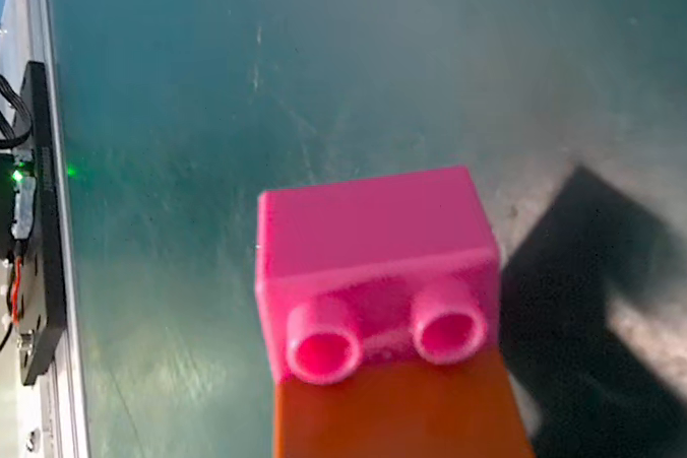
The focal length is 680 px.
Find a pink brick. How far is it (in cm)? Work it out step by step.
Location: (379, 254)
Endpoints: (256, 292), (498, 261)
Span in the image = sqrt((498 - 256)^2 + (292 - 261)^2) = 244 px
Actual span: about 2.9 cm
Distance = focal length * actual span / span in the image = 680 * 2.9 / 244 = 8.1 cm
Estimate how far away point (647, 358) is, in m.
0.091
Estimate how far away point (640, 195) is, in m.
0.093
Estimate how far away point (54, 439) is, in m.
0.354
